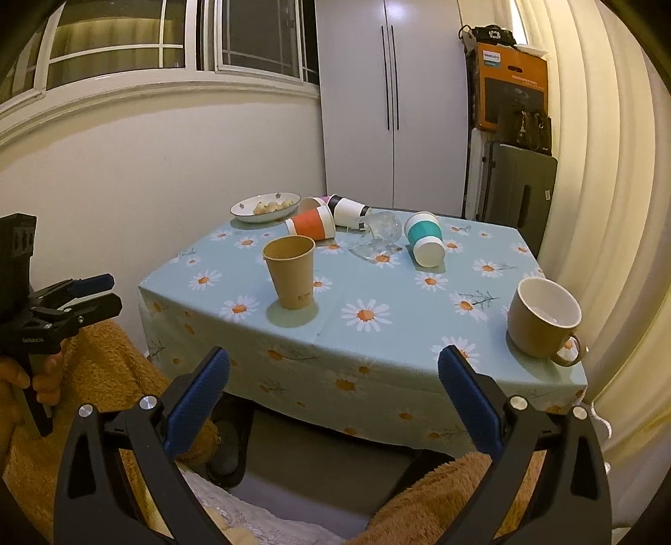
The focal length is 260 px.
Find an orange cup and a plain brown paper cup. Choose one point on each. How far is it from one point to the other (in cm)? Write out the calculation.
Orange cup: pixel (315, 224), depth ≈ 51.0 cm
Plain brown paper cup: pixel (292, 288), depth ≈ 34.2 cm
Gap in the image plane ≈ 12.4 cm
Depth gap = 51.0 - 34.2 = 16.8 cm
Total distance = √(gap in the image plane² + depth gap²) = √(12.4² + 16.8²) = 20.9 cm
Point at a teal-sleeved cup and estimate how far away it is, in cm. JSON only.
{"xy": [422, 231], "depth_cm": 43.0}
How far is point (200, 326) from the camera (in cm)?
39.3
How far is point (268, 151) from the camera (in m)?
1.211
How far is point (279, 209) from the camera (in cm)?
65.6
